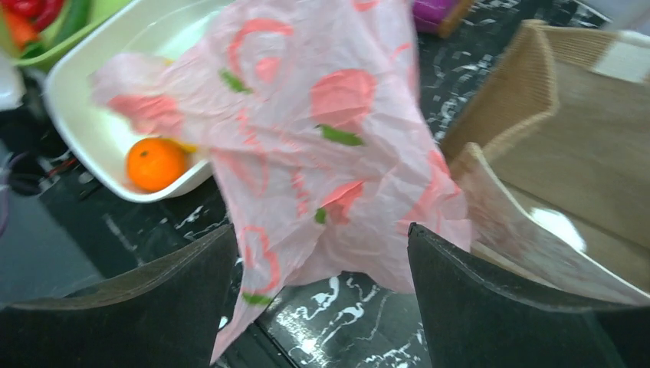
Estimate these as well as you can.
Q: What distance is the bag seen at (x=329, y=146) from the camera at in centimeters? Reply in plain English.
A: It's roughly 28.0 cm from the lens.
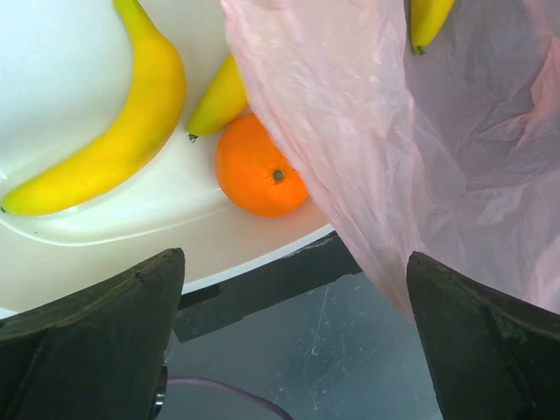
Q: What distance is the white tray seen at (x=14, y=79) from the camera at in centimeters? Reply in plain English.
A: It's roughly 24.4 cm from the lens.
